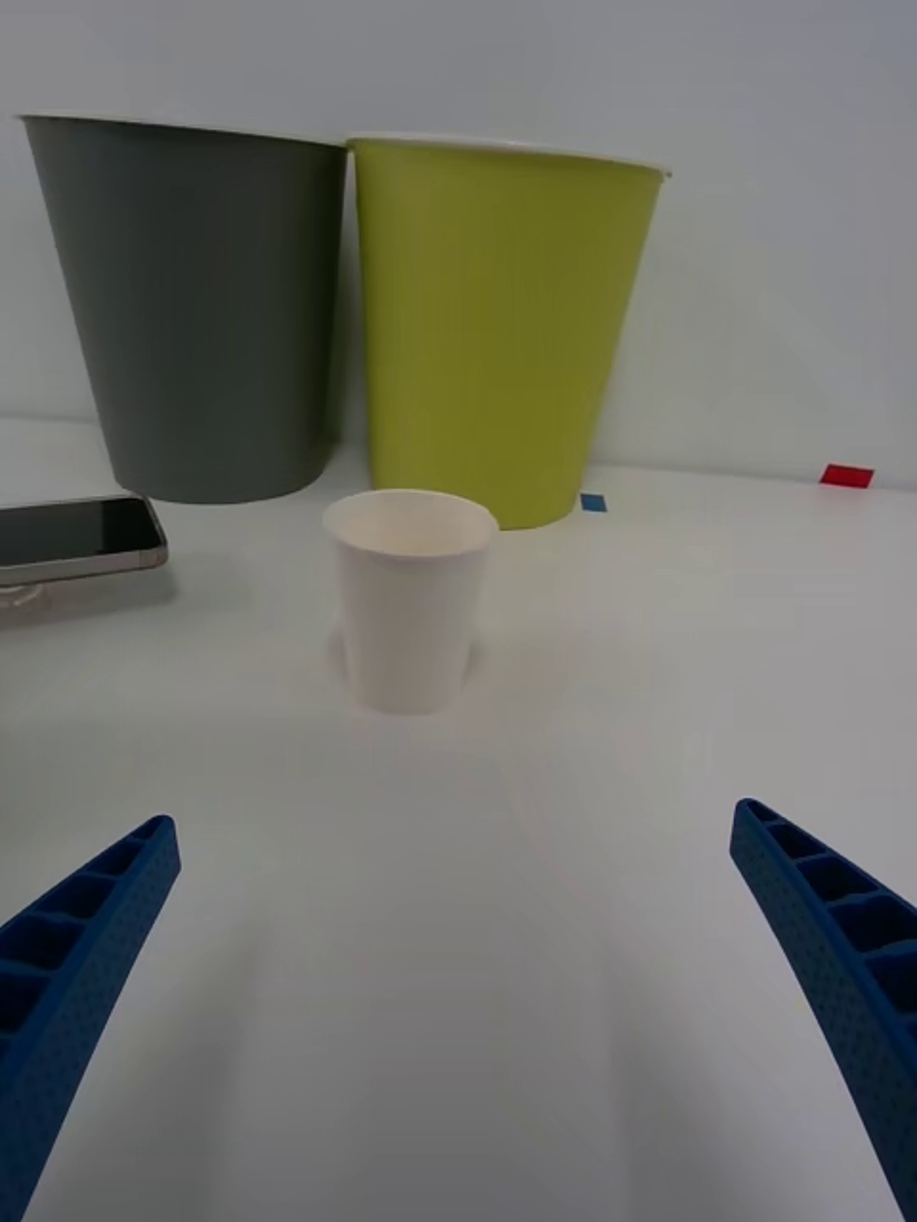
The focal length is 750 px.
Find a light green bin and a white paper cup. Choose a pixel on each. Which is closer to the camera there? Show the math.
Light green bin: pixel (501, 325), depth ≈ 44.7 cm
White paper cup: pixel (409, 596), depth ≈ 28.9 cm
Depths: 28.9 < 44.7
Closer: white paper cup
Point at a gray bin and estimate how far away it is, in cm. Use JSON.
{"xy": [201, 306], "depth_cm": 45.6}
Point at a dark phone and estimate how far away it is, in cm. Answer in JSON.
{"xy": [79, 539], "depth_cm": 37.6}
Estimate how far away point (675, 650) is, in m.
0.401
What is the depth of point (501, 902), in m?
0.248
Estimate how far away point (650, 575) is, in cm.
47.9
